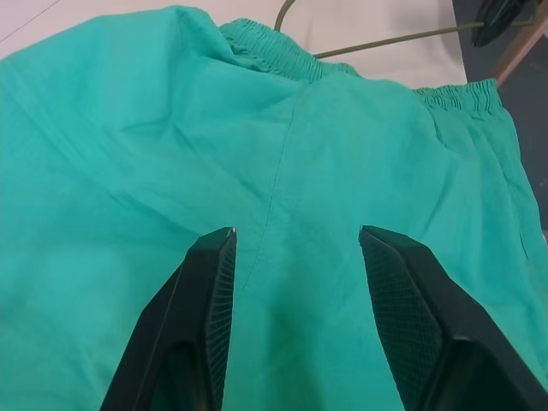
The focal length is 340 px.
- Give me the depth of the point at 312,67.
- 8.2 in.
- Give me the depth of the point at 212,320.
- 2.6 in.
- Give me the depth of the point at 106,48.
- 6.7 in.
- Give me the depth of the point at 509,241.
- 6.8 in.
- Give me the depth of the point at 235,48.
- 7.9 in.
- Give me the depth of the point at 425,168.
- 7.6 in.
